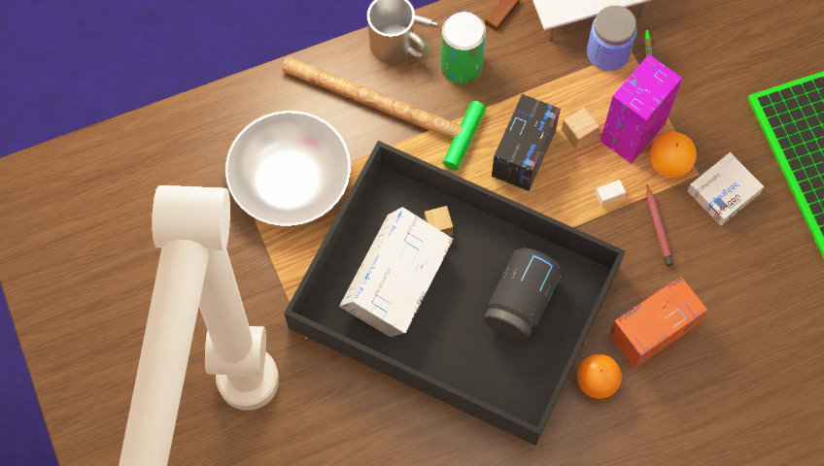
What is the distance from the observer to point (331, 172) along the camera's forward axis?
2.23m

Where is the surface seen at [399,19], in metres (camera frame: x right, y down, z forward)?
(-0.019, -0.337, 2.317)

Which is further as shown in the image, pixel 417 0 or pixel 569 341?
pixel 417 0

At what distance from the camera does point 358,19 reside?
3240mm

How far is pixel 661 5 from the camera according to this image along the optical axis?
92.44 inches

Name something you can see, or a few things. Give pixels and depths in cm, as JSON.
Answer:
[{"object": "can", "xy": [463, 47], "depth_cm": 218.7}, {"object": "jar", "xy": [611, 38], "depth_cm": 221.4}]

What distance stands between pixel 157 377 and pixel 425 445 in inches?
24.44

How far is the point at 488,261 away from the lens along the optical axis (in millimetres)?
2191

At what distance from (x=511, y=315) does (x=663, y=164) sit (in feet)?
1.12

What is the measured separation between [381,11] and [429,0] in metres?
0.99

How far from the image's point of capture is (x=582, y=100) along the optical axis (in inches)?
90.04

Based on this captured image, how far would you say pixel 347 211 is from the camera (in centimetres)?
215.8

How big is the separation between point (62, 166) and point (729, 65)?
1051mm

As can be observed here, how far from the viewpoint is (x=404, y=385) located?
6.984 feet

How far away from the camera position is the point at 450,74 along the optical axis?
227.6 cm

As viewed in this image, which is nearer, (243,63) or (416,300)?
(416,300)

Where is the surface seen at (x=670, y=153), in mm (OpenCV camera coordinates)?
(386, -118, 2187)
